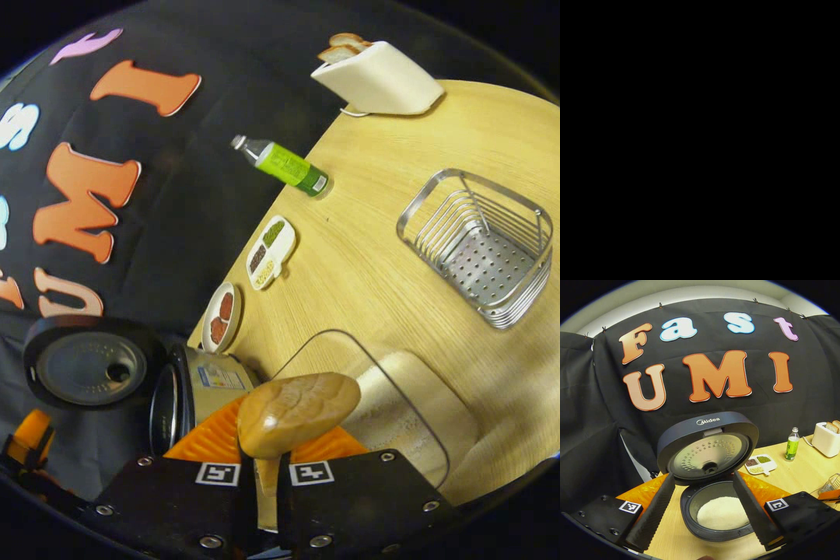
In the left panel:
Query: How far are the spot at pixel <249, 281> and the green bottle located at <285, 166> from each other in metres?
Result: 0.352
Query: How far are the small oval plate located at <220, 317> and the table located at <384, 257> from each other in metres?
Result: 0.516
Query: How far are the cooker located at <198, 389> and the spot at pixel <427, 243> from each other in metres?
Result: 0.332
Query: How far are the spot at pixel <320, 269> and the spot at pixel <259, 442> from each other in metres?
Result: 0.357
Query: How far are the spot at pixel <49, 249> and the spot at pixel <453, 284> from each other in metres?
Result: 1.023
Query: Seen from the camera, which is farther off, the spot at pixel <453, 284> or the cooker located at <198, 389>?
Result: cooker located at <198, 389>
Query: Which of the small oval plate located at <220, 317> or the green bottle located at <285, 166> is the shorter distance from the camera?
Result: green bottle
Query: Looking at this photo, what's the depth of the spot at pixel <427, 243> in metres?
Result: 0.251
